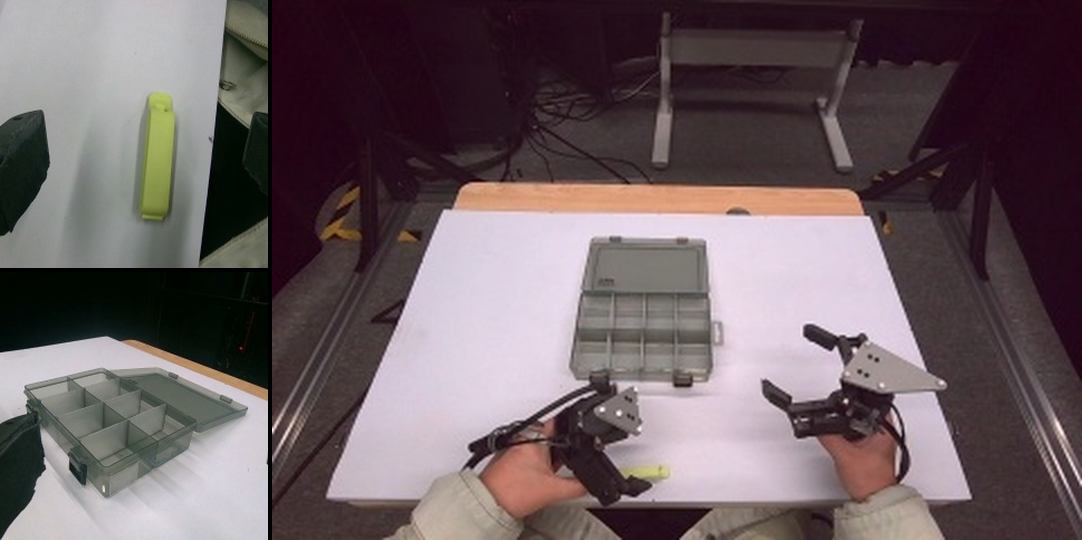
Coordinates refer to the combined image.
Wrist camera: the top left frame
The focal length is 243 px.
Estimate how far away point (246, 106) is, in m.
0.204
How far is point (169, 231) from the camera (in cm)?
12.4
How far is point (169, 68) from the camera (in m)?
0.147
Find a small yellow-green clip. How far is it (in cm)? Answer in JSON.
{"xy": [158, 160], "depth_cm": 12.4}
